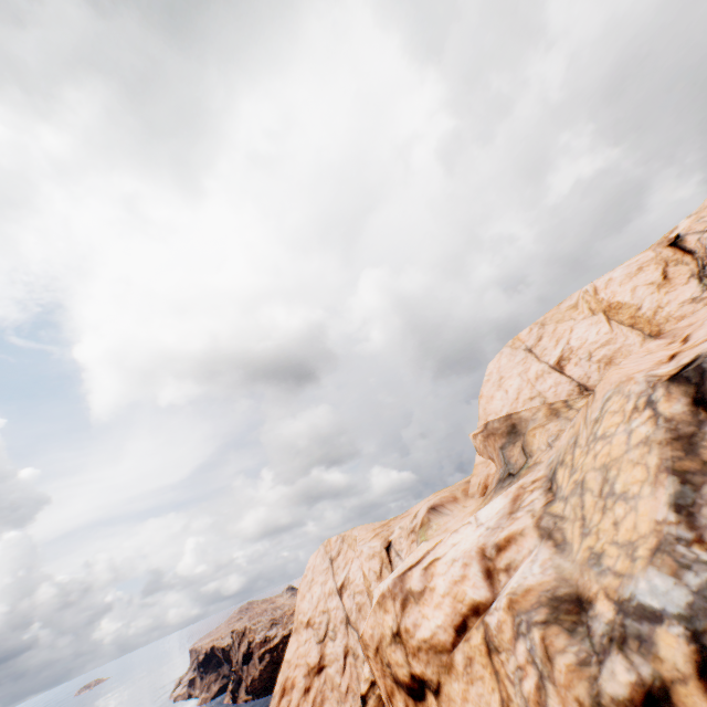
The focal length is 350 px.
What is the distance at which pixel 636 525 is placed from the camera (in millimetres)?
9750

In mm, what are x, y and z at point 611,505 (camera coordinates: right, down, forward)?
(7890, 4646, 10812)

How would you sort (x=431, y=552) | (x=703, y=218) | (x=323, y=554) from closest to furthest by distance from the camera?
(x=431, y=552)
(x=703, y=218)
(x=323, y=554)

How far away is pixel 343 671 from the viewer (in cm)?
4066

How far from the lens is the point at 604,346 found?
29.5 m

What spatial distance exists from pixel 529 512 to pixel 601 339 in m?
22.5

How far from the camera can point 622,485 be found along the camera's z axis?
1063 centimetres

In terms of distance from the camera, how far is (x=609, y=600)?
9.58m

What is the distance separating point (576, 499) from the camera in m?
12.4

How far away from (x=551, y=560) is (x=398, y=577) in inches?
288

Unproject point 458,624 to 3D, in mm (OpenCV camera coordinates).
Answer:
(4164, 10705, 13953)

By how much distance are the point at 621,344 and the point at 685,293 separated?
564 cm

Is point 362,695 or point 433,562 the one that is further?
point 362,695

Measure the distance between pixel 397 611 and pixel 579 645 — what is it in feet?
27.6

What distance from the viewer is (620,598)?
9.30 m

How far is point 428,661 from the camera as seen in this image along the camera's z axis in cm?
1433

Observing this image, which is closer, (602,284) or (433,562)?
(433,562)

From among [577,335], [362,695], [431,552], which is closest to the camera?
[431,552]

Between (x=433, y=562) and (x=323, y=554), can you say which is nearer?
(x=433, y=562)

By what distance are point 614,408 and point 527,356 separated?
88.5ft

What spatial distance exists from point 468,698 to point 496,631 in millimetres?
3076

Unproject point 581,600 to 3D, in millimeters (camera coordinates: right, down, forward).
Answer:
(6730, 7284, 10430)

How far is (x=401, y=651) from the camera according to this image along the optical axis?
1546cm
